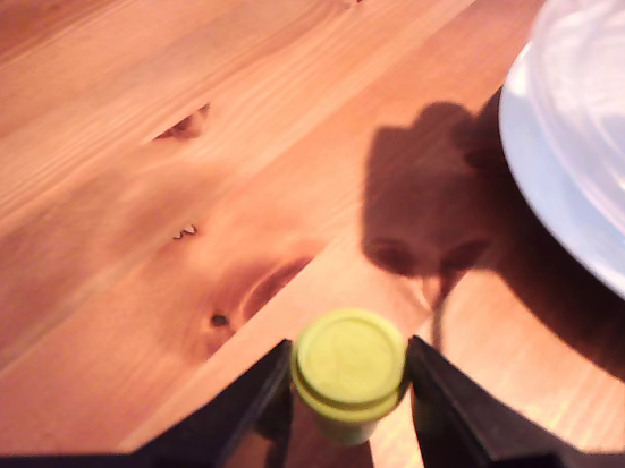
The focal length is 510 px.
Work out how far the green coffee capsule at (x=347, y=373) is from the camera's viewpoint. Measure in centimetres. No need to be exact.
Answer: 12
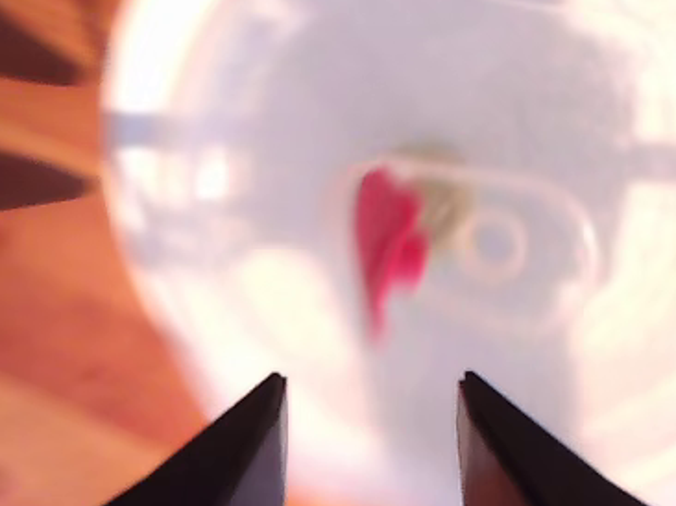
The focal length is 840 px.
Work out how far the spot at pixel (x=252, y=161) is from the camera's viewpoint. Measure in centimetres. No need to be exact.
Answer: 24
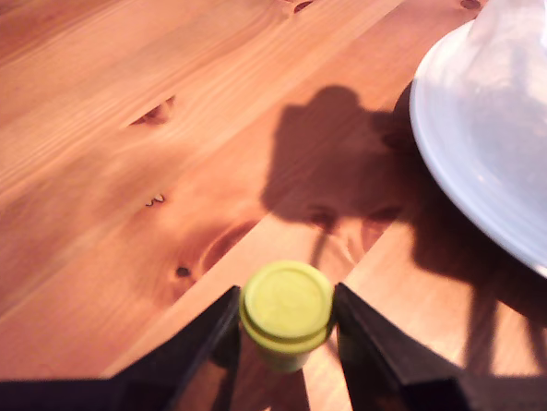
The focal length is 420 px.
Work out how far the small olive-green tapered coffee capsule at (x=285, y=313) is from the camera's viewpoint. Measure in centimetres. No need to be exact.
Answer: 12
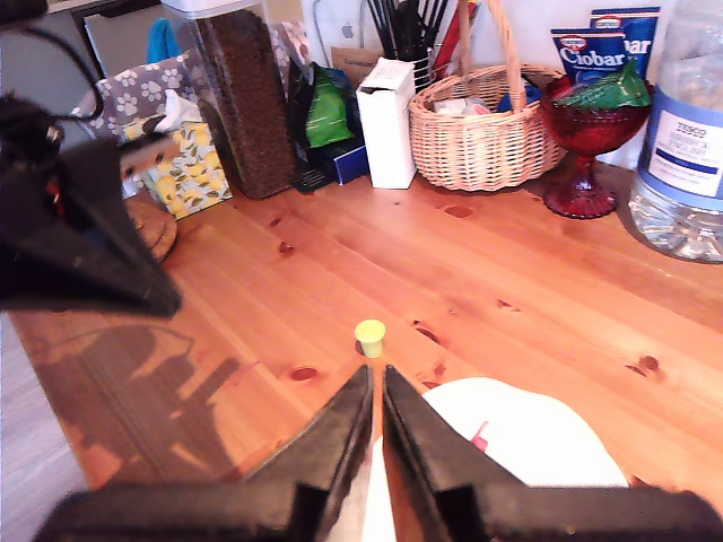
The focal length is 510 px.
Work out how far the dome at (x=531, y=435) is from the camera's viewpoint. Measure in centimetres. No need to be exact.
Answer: 41
